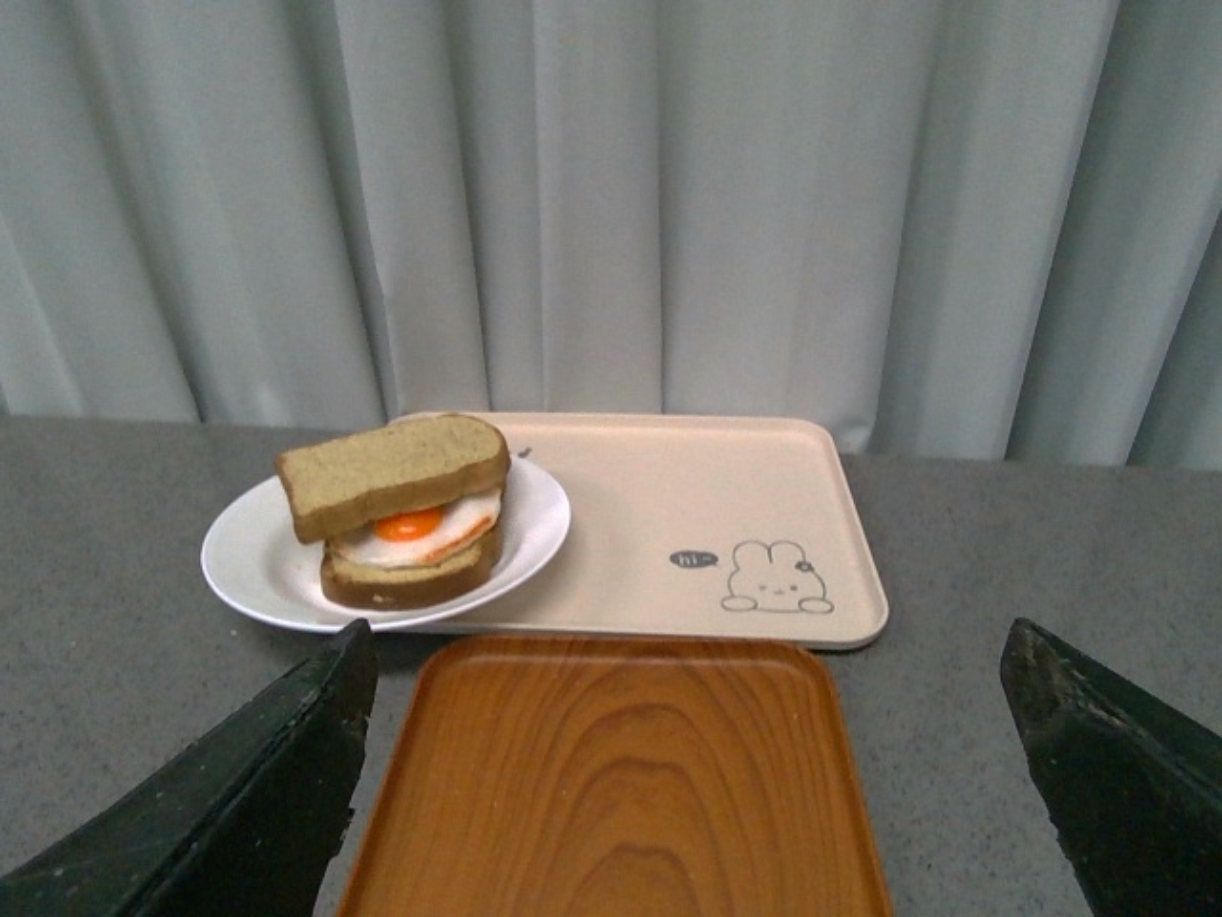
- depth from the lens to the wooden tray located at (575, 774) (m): 0.366
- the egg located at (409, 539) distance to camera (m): 0.466
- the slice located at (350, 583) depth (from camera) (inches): 17.5
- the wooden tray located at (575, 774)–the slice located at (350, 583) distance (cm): 17.6
